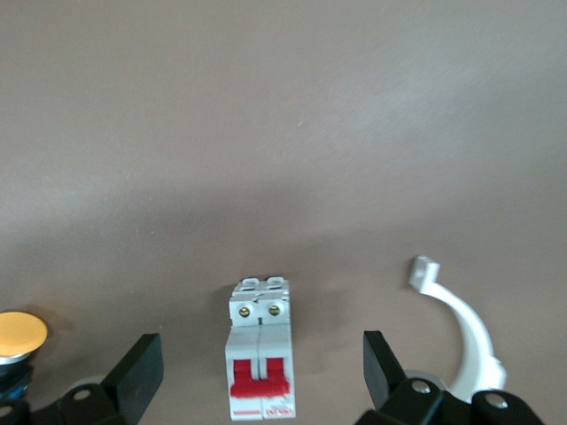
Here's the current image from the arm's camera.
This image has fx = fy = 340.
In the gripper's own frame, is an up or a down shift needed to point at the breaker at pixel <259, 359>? Down
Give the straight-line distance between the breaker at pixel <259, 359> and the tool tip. About 2.7 centimeters
